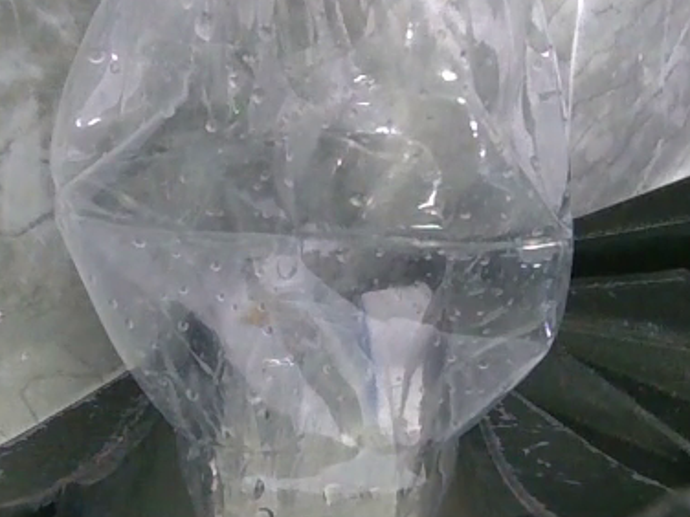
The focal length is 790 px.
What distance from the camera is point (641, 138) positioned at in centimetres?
21.4

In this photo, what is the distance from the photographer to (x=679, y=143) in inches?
8.84

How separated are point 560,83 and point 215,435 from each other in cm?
12.7

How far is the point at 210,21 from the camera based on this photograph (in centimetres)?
11.2

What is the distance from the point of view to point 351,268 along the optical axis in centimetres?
10.6

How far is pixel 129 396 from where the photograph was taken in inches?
4.04

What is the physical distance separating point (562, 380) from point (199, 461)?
0.254 feet

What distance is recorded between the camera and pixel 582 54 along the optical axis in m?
0.191

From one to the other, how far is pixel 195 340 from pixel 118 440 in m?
0.022

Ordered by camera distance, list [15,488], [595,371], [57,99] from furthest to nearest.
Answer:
[595,371] > [57,99] > [15,488]

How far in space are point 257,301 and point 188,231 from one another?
0.013 meters

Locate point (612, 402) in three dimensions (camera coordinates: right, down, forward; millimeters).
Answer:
(51, 27, 150)

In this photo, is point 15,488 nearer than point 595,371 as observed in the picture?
Yes

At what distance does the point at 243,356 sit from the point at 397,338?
0.067 ft

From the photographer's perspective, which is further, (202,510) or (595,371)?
(595,371)

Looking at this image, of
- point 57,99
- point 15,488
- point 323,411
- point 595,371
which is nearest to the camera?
point 15,488

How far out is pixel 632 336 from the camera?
13.6 cm

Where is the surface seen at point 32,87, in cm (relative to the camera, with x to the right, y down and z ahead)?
(-5.0, -2.7, 12.6)

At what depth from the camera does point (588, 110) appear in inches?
7.81

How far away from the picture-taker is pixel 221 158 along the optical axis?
10.9cm

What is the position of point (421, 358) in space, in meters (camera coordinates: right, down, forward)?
(0.010, 0.013, 0.107)

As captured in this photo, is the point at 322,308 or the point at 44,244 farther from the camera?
the point at 44,244
